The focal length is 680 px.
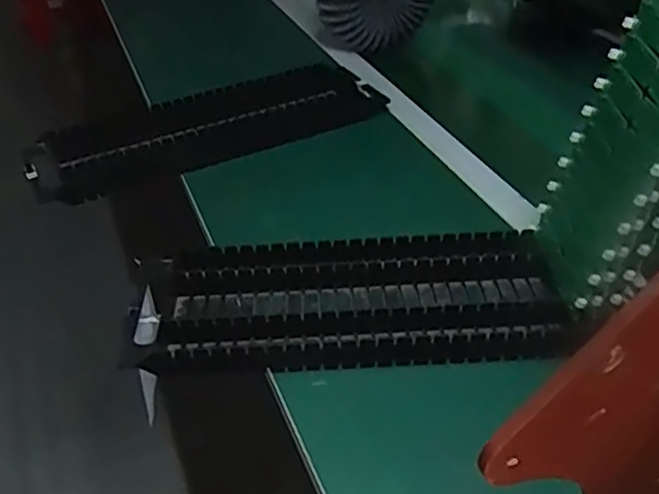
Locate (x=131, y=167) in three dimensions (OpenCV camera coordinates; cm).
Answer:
(-22.1, -8.9, 75.4)

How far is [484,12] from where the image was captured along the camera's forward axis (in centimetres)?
151.4

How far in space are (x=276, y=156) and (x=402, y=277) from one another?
12.35 inches

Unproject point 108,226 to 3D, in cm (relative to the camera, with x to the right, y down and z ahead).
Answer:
(-28.7, -2.7, 87.7)

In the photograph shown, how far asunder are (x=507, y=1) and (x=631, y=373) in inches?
54.33

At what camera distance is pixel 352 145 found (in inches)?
36.15

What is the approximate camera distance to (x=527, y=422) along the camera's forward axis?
258 millimetres

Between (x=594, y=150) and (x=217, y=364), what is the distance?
36.4 centimetres

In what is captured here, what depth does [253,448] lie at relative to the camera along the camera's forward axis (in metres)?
0.62

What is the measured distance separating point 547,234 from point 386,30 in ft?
1.92

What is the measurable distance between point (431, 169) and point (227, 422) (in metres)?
0.48

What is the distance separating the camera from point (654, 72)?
1.632 feet

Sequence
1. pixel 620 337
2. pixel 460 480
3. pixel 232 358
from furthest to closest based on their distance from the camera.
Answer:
pixel 232 358 > pixel 460 480 > pixel 620 337

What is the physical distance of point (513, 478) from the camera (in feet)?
0.91

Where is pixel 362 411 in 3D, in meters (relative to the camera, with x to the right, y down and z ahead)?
(0.026, 0.132, 0.542)

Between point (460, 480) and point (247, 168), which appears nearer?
point (460, 480)

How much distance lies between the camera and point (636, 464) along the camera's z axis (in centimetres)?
32.1

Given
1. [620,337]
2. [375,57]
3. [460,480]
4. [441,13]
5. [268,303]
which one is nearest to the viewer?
[620,337]

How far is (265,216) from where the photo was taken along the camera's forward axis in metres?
0.91

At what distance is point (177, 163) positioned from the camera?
0.83m

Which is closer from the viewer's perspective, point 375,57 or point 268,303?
point 268,303

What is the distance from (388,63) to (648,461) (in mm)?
911

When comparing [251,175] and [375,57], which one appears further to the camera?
[375,57]
